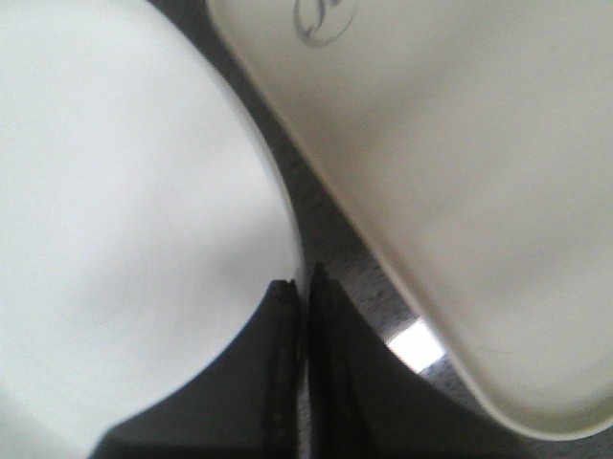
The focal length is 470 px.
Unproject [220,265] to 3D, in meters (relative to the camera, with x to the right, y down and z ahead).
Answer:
(-0.027, 0.018, 0.147)

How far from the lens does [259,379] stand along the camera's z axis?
0.074 m

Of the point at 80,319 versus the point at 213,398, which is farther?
the point at 80,319

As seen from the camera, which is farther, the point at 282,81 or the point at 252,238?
the point at 282,81

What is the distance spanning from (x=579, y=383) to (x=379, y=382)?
16.6cm

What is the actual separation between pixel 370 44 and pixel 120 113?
0.120m

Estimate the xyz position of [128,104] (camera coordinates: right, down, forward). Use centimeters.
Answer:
(-5.4, -3.2, 14.4)

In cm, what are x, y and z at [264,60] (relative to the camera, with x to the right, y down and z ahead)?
(-2.1, -7.2, 23.0)

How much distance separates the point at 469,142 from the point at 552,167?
0.112 ft

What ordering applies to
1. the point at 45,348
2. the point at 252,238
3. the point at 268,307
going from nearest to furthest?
1. the point at 268,307
2. the point at 252,238
3. the point at 45,348

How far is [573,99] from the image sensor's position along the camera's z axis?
19.5 cm

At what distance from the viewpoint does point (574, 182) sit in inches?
7.65

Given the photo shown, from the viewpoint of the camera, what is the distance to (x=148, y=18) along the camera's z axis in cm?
13.7

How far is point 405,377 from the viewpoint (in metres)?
0.077

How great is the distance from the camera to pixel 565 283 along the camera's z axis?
0.196m

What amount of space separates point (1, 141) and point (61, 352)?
0.075 m

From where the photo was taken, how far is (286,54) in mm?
227

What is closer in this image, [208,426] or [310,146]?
[208,426]

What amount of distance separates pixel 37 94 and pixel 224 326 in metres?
0.094

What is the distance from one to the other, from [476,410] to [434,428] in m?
0.170

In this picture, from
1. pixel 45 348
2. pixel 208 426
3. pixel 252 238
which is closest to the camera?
pixel 208 426

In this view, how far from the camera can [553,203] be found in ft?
0.644

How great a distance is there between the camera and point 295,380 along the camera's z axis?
0.258 ft
